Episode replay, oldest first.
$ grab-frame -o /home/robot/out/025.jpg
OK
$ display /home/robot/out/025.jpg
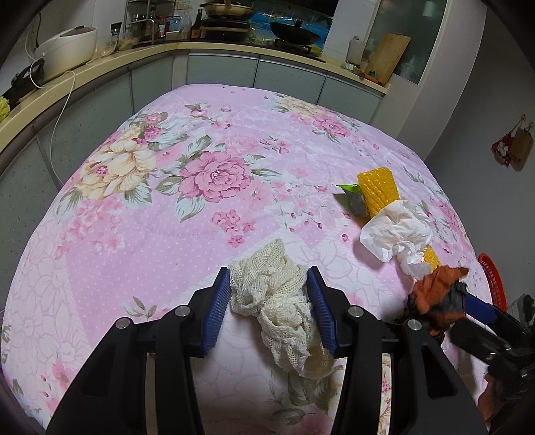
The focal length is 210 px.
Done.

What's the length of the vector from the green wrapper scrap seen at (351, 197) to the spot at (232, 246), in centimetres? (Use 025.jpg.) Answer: 14
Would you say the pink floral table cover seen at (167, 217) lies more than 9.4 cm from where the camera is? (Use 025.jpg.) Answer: yes
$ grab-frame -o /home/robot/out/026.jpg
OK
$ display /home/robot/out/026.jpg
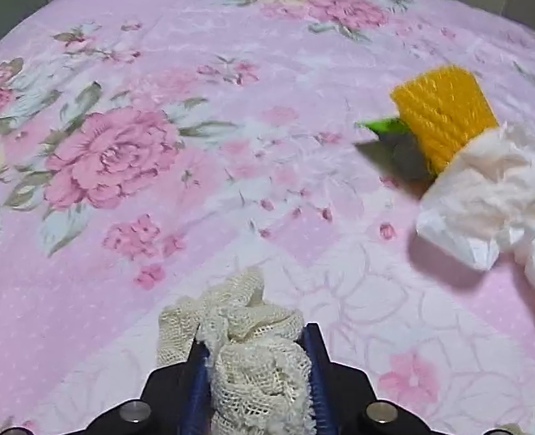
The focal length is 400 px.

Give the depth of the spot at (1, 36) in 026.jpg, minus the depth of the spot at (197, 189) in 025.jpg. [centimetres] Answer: 47
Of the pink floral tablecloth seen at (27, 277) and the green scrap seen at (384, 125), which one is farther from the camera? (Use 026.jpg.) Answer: green scrap
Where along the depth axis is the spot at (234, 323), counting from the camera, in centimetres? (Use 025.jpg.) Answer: 12
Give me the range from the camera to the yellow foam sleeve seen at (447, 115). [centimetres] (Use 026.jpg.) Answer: 17
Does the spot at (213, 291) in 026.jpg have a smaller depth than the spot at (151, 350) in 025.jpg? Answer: no
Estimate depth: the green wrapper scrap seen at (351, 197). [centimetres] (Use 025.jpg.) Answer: 22
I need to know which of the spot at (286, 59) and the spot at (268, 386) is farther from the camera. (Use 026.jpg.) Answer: spot at (286, 59)
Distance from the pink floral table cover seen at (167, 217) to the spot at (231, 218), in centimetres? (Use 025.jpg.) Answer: 6
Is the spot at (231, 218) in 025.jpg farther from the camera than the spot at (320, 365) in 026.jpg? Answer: yes
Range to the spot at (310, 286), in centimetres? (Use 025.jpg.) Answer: 11
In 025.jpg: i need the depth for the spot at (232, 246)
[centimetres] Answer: 16
